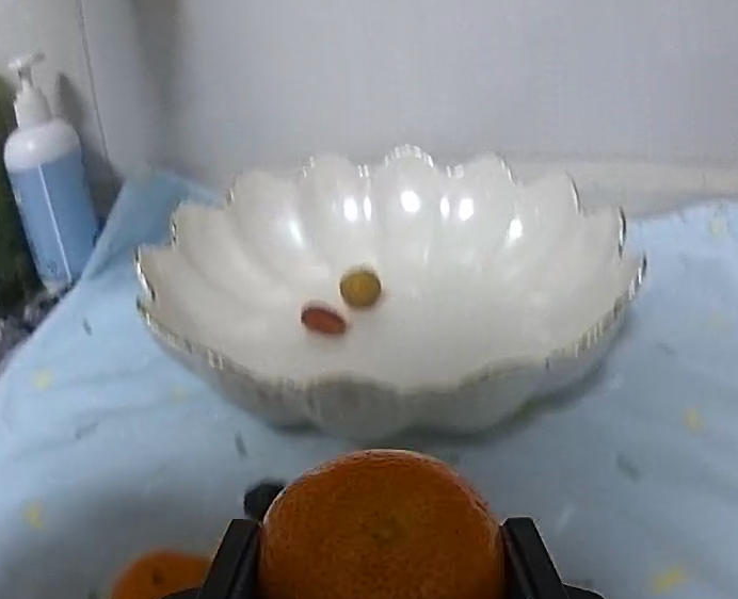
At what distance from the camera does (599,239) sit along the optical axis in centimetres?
37.7

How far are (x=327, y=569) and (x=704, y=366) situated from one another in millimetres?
329

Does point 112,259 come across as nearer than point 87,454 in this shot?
No

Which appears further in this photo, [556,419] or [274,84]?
[274,84]

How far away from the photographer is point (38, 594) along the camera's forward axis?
0.241m

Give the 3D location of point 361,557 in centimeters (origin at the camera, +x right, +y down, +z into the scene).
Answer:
(-0.1, 3.9, 9.4)

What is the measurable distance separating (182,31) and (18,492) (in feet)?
1.110

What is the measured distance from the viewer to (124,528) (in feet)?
0.903

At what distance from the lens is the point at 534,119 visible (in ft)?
1.595

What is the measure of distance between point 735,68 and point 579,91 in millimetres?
139

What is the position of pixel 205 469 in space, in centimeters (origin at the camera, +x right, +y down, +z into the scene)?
(-8.0, 8.2, 30.6)

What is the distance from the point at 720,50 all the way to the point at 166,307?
452mm

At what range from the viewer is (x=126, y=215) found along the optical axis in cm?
48.4

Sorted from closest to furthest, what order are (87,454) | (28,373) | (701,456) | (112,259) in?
1. (701,456)
2. (87,454)
3. (28,373)
4. (112,259)

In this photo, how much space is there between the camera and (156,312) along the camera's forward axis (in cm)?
32.3

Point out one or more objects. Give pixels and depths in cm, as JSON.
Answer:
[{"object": "orange", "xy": [383, 570], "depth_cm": 9.2}]

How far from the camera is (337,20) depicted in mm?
448

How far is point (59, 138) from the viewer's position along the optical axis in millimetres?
431
